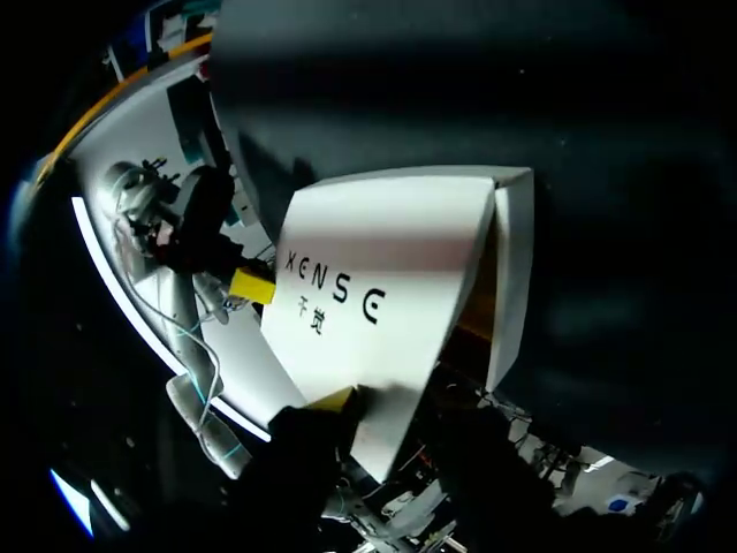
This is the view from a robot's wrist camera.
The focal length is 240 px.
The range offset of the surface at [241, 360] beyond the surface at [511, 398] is 104 in.
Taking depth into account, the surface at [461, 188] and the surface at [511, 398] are 9 in apart.
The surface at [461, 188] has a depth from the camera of 3 in.
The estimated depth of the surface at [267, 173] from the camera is 14 in.
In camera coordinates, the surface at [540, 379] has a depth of 6 in.
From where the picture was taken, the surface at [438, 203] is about 4 in away.
